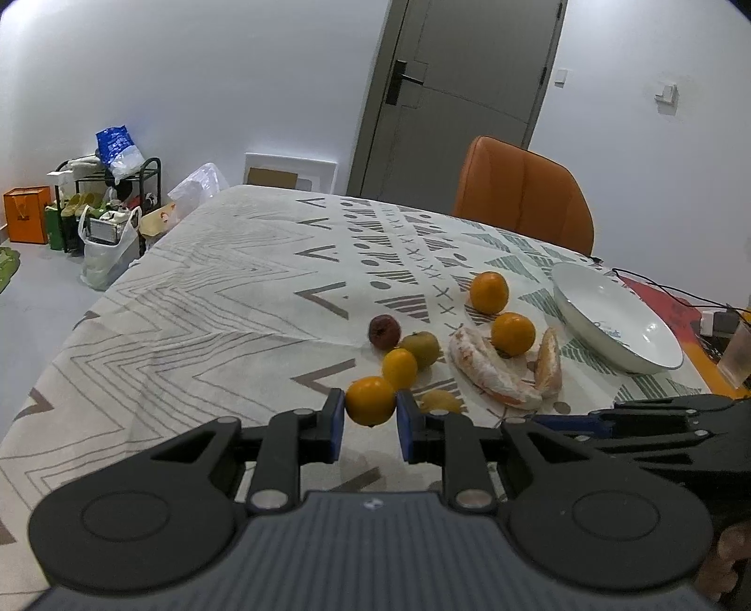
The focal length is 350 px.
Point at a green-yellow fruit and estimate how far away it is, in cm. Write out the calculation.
Pixel: (423, 344)
Opposite edges: (411, 334), (435, 361)
Span in the image = sqrt((435 - 411)^2 + (361 - 334)^2) = 36 px
Real span: about 2.5 cm
Depth = focal length * real span / span in the image = 350 * 2.5 / 36 = 24.3 cm
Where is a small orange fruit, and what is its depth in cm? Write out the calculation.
Pixel: (488, 289)
Opposite edges: (488, 271), (488, 314)
Span in the image = 314 - 271 = 43 px
Real span: about 4.0 cm
Depth = focal length * real span / span in the image = 350 * 4.0 / 43 = 32.6 cm
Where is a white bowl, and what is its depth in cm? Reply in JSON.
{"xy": [609, 317], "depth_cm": 38.4}
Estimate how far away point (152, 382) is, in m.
0.173
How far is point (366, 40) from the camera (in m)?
1.237
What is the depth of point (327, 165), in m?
1.559
